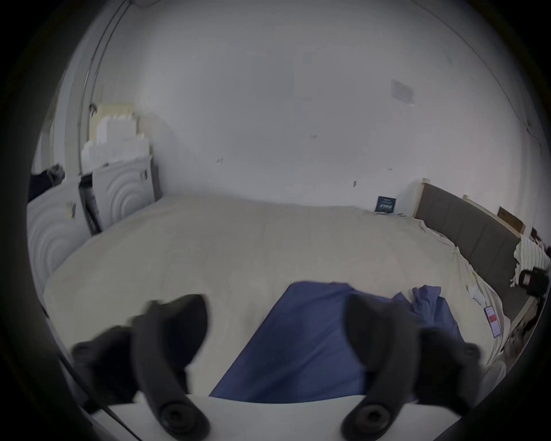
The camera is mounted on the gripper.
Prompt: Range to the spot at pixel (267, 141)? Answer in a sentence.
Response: The spot at pixel (267, 141) is at a depth of 1.001 metres.

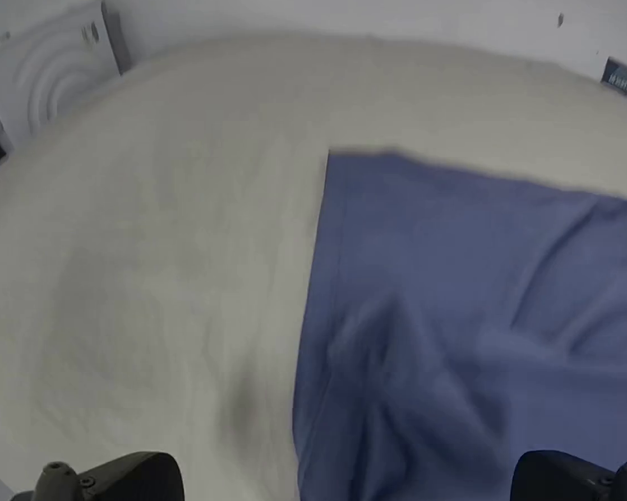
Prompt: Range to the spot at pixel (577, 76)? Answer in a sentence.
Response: The spot at pixel (577, 76) is at a depth of 0.681 metres.

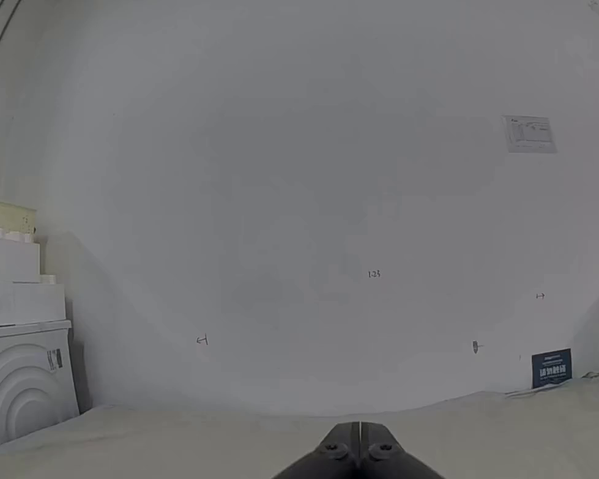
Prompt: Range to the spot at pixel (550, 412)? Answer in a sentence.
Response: The spot at pixel (550, 412) is at a depth of 0.685 metres.

